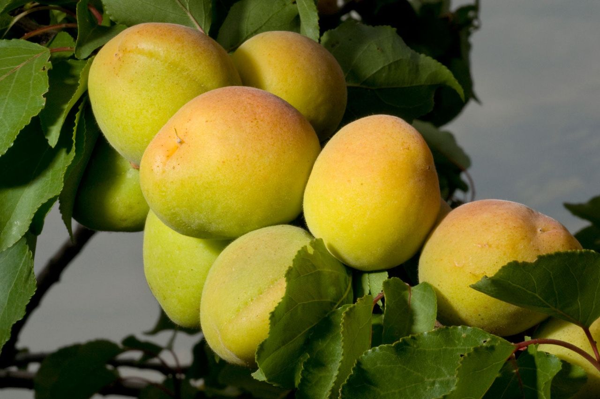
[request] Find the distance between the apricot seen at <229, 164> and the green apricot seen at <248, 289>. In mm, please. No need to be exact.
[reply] 38 millimetres.
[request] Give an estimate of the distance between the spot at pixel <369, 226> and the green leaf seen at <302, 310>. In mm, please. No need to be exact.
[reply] 30 millimetres.
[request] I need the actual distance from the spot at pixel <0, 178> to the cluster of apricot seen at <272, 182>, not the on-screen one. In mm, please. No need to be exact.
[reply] 108 millimetres.
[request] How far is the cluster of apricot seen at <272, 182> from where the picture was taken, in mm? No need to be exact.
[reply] 290 millimetres.
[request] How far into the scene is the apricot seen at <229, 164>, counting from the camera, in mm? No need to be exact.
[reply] 287 millimetres.
